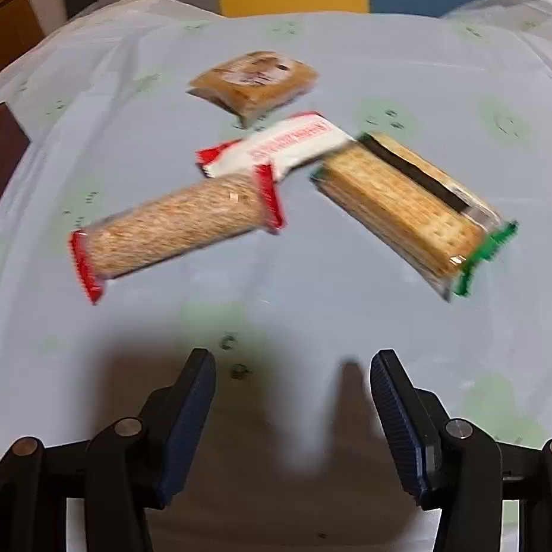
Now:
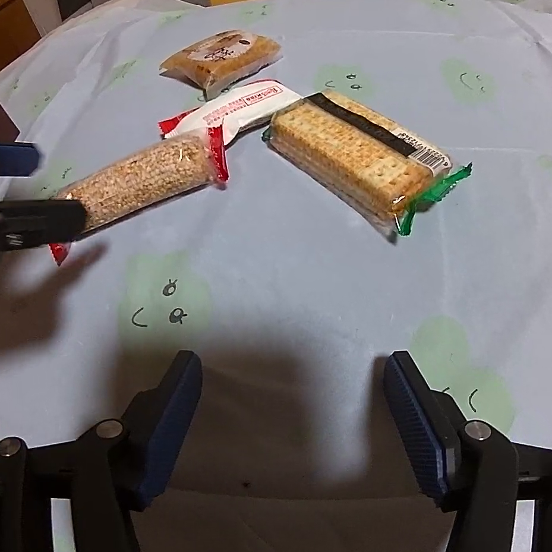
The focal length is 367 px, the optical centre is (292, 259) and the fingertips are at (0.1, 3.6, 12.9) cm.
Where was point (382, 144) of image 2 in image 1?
[436, 198]
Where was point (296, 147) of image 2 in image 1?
[349, 194]
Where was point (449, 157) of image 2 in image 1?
[497, 215]
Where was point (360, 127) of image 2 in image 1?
[413, 177]
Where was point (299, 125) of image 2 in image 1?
[354, 171]
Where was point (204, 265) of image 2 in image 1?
[263, 318]
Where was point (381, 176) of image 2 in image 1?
[439, 235]
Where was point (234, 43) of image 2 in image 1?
[271, 67]
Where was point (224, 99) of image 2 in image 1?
[270, 133]
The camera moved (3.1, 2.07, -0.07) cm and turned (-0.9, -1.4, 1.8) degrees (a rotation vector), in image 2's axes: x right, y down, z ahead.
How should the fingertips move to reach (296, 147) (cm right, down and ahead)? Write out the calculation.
Same point in image 1: (349, 194)
Lens distortion: small
Corrected for the turn = (349, 194) rotated by (0.9, 1.4, -1.8) degrees = (356, 186)
Parallax in x = 356 − 296 = 60 px
Pixels from centre = 356 − 292 = 64 px
Depth = (focal length × move right − pixels from centre × move ahead) / parallax = (367 × 3.1 − 64 × (-0.07)) / 60 = (1137.7 − (-4.48)) / 60 = 1142.18 / 60 = 19.0 cm
Right of the camera ≈ 0.2 cm
Down from the camera ≈ -6.0 cm
Offset = (right, down, depth) − fingertips = (0.2, -6.0, 19.0) − (0.1, 3.6, 12.9) = (0.1, -9.6, 6.1) cm
Between the fingers? no
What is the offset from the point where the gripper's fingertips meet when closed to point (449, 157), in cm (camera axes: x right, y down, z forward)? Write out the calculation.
Same point in image 1: (497, 215)
Lens distortion: too large to triangulate
Depth by eye ≈ 16.0 cm
Right of the camera ≈ 7.6 cm
Down from the camera ≈ -4.9 cm
Offset = (right, down, depth) − fingertips = (7.6, -4.9, 16.0) − (0.1, 3.6, 12.9) = (7.5, -8.5, 3.1) cm
Between the fingers? no
